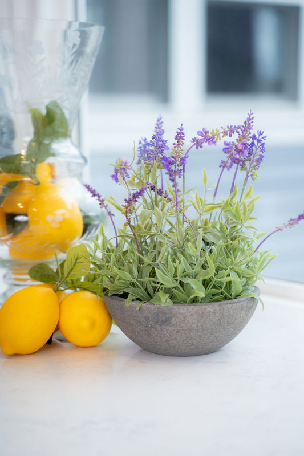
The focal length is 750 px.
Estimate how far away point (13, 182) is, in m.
1.068
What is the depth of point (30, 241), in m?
1.069
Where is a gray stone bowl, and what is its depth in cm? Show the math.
Location: (182, 324)
Opposite edges: (117, 325), (247, 322)
Size in pixels = √((247 - 117)² + (325 - 322)²) = 130 px
Real size ≈ 15.6 cm
Depth = focal length × real size / size in pixels = 750 × 15.6 / 130 = 90.0 cm
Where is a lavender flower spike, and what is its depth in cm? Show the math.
Location: (102, 206)
Opposite edges: (86, 183), (117, 245)
Size in pixels = √((117 - 86)² + (245 - 183)²) = 69 px
Real size ≈ 8.7 cm
Depth = focal length × real size / size in pixels = 750 × 8.7 / 69 = 94.6 cm
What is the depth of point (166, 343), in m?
0.906
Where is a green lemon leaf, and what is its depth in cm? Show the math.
Location: (77, 262)
Opposite edges: (72, 278), (82, 244)
Size in pixels = √((82 - 72)² + (278 - 244)²) = 35 px
Real size ≈ 4.7 cm
Depth = focal length × real size / size in pixels = 750 × 4.7 / 35 = 100.7 cm
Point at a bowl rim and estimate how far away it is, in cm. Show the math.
Location: (189, 304)
Opposite edges: (104, 296), (256, 300)
Size in pixels = √((256 - 104)² + (300 - 296)²) = 152 px
Real size ≈ 18.4 cm
Depth = focal length × real size / size in pixels = 750 × 18.4 / 152 = 90.8 cm
